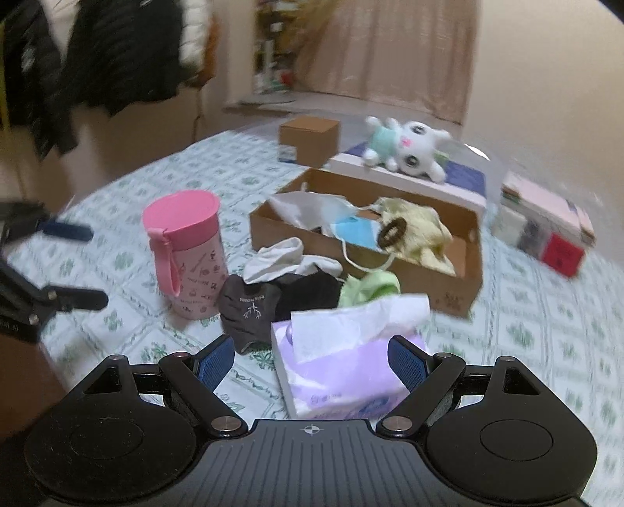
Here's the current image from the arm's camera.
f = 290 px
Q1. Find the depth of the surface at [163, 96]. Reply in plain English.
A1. About 94.7 centimeters.

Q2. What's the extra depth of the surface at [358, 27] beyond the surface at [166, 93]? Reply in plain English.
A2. By about 63.9 centimeters.

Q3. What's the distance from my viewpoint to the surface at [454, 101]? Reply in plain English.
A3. Estimated at 154.7 centimeters.

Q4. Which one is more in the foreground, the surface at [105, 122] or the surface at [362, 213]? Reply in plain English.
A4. That's the surface at [362, 213].

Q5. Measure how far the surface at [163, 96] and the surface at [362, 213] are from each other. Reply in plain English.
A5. 102.6 centimeters or so.

